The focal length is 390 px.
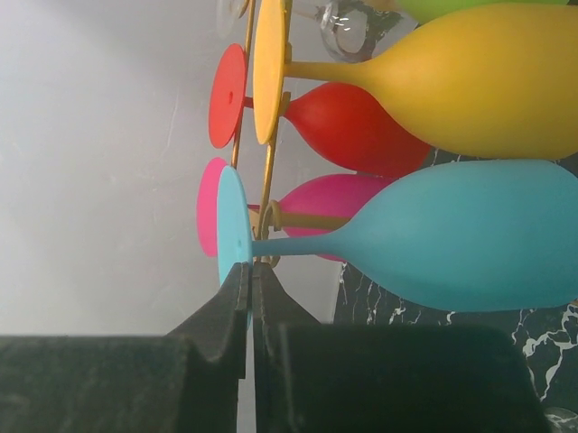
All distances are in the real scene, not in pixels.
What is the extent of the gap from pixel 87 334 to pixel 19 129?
344 millimetres

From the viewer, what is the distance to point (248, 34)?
0.818 feet

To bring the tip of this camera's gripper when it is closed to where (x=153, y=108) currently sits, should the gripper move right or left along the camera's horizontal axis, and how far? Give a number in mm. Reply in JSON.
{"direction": "left", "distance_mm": 195}

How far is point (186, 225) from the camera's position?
26.29 inches

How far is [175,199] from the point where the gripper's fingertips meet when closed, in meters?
0.535

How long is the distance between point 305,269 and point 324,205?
47.6cm

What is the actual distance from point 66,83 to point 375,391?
654 mm

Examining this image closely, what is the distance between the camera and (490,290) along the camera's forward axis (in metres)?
0.174

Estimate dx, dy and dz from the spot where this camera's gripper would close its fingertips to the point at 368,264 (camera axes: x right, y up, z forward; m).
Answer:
(0.057, -0.003, 0.037)

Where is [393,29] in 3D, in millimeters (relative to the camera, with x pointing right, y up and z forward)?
(80, 146, 311)

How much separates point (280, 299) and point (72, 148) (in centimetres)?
58.6

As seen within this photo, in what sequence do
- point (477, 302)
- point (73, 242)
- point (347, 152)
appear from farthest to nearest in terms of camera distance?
point (73, 242), point (347, 152), point (477, 302)

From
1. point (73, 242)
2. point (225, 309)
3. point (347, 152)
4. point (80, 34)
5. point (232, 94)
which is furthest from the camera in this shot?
point (73, 242)

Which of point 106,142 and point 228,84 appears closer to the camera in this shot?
point 228,84

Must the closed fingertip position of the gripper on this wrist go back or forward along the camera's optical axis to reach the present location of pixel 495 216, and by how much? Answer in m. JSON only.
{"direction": "forward", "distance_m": 0.025}

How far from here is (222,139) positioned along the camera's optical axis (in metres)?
0.285

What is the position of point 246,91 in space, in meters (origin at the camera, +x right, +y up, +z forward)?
(-0.029, 0.083, 0.260)

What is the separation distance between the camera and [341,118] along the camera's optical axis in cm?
30.9

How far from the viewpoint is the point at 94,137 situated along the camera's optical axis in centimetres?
58.1

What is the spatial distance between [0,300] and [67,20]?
1.430ft

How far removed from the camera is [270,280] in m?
0.119

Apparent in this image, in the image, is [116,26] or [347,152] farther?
[116,26]

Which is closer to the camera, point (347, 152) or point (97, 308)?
point (347, 152)

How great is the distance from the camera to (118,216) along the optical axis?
619 mm

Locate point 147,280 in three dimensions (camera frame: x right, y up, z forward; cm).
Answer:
(-24.5, -11.0, 65.9)

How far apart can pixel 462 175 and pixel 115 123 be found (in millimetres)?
548

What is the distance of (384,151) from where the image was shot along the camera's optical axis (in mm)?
324
